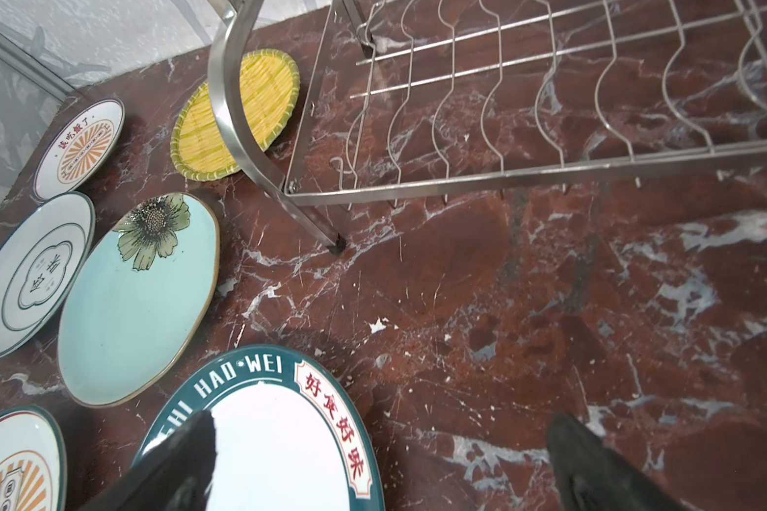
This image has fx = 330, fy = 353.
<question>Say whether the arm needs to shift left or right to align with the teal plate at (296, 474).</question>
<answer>left</answer>
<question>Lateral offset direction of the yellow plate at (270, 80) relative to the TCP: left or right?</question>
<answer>left</answer>
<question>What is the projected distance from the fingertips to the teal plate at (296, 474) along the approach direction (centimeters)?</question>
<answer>7.1 centimeters</answer>
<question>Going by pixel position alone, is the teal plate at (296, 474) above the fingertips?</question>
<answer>no</answer>
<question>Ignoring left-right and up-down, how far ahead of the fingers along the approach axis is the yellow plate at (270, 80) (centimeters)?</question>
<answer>37.7 centimeters</answer>
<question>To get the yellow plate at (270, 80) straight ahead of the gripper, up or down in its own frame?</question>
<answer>up</answer>
